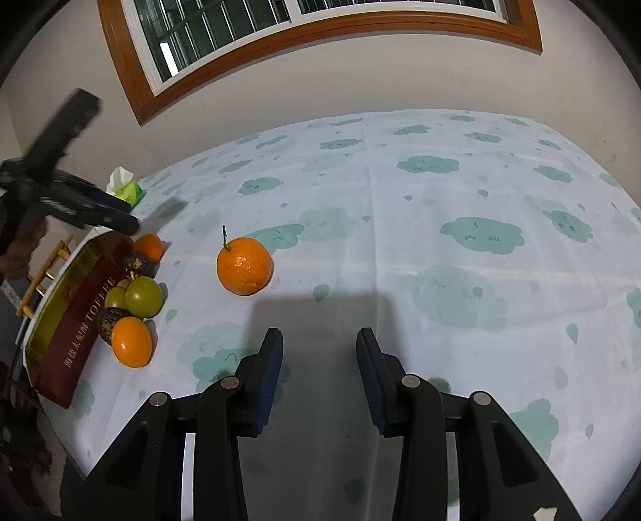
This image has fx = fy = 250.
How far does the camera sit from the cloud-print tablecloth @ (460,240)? The photo places the cloud-print tablecloth @ (460,240) at a depth of 157 mm.
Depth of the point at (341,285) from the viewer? The estimated depth of the point at (341,285) from the camera is 157 mm.
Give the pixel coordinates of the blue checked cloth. This photo doesn't show any blue checked cloth.
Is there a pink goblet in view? no
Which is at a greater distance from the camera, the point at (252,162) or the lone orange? Ranking the point at (252,162) and the lone orange by depth, the farther comes out as the point at (252,162).
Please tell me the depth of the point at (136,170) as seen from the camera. From the lens, the point at (136,170) is about 924 mm away.
